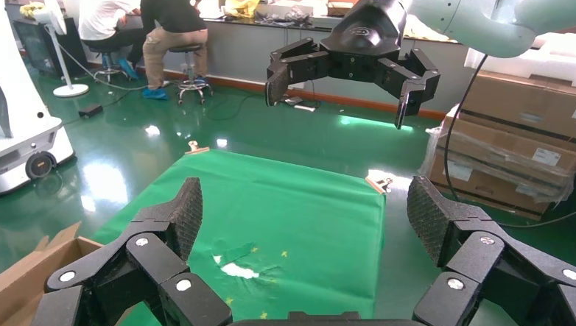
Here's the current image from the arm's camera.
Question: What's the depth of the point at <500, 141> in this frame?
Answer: approx. 5.5 ft

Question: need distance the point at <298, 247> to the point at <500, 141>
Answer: approx. 5.0 ft

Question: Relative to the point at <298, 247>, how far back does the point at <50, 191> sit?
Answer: approx. 4.5 ft

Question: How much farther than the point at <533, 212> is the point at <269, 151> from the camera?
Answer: approx. 2.6 ft

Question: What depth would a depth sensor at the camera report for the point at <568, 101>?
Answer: approx. 4.8 ft

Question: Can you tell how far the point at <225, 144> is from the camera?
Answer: approx. 8.6 ft

